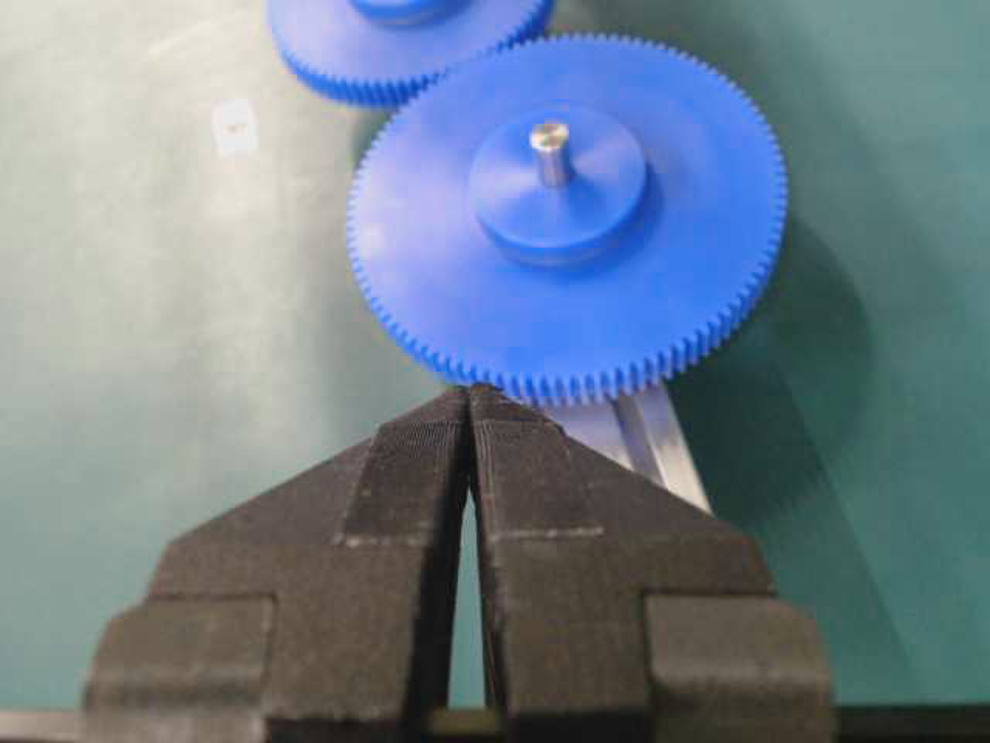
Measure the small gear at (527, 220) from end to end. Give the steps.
Physical span: about 14.5 cm
Endpoints: (348, 220), (783, 220)
Span in the image = 783 - 348 = 435 px
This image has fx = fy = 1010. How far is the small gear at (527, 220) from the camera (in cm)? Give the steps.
Distance from the camera = focal length * physical span / span in the image = 1010 * 14.5 / 435 = 33.7 cm
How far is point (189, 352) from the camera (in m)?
0.40
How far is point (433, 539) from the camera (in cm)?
11.6
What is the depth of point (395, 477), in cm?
11.1
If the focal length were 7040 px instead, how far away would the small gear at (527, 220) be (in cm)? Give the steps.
Distance from the camera = focal length * physical span / span in the image = 7040 * 14.5 / 435 = 234.7 cm
